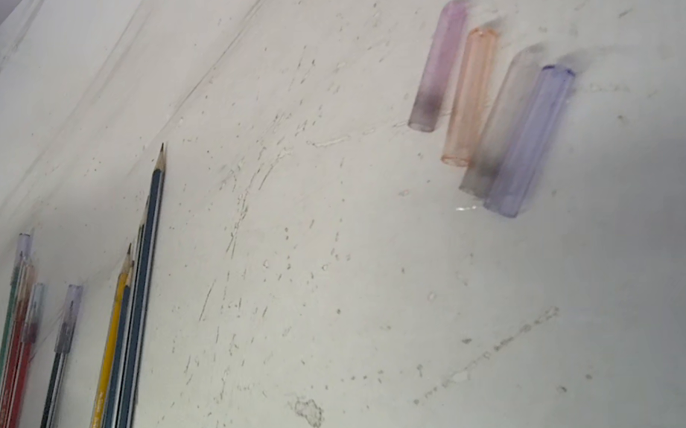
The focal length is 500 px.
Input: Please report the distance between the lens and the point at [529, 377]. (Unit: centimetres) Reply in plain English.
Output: The estimated depth of the point at [529, 377] from the camera is 17.0 centimetres.
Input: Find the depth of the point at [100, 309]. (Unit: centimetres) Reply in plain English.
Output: From the lens, the point at [100, 309] is about 32.1 centimetres away.
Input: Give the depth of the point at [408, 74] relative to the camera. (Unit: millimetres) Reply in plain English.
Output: From where the picture was taken, the point at [408, 74] is about 221 millimetres away.
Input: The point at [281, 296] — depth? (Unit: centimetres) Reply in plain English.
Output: The point at [281, 296] appears at a camera distance of 23.2 centimetres.
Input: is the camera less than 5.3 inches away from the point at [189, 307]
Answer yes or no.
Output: No.
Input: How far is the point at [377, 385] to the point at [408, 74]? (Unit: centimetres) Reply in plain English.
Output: Taking depth into account, the point at [377, 385] and the point at [408, 74] are 11.8 centimetres apart.
